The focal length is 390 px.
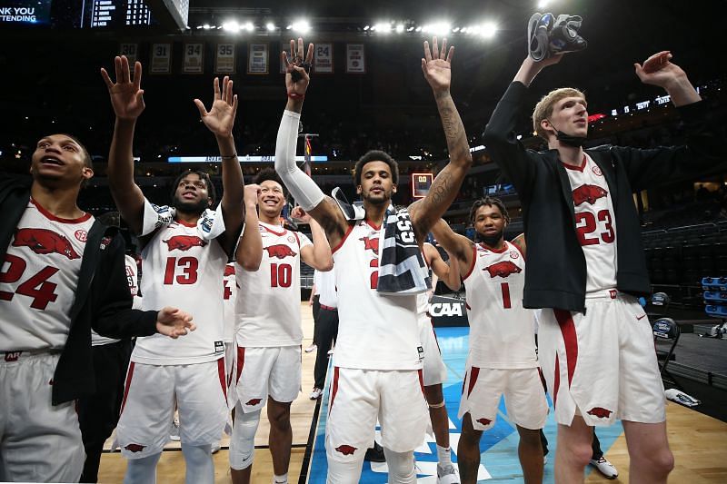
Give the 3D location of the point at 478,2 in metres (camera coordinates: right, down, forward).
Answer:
(4.55, -9.50, 15.48)

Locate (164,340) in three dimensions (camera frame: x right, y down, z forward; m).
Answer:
(-1.24, 0.62, 2.43)

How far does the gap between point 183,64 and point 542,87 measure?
66.4ft

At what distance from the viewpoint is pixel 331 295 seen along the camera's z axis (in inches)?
218

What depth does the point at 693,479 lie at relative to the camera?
122 inches

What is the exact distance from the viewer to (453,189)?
7.72 ft

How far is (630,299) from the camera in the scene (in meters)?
1.96

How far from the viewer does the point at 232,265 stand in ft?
13.9

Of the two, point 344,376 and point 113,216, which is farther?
point 113,216

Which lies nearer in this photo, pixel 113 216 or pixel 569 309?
pixel 569 309

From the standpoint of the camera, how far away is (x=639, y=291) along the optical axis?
1880 millimetres

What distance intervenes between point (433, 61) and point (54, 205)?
2.30 m

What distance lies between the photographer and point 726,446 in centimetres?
361

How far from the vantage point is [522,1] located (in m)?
15.1

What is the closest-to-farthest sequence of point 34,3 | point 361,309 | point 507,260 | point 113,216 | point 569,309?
point 569,309 → point 361,309 → point 507,260 → point 113,216 → point 34,3

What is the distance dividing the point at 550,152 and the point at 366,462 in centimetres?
311

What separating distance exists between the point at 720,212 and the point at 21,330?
21.0 m

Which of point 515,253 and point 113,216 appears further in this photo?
point 113,216

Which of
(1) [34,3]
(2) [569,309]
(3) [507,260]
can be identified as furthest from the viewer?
(1) [34,3]

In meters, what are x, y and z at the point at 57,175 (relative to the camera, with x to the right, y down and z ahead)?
(-1.58, -0.34, 2.02)

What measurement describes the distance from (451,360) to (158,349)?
594 centimetres

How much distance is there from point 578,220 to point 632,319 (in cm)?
55

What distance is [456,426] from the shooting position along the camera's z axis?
4324mm
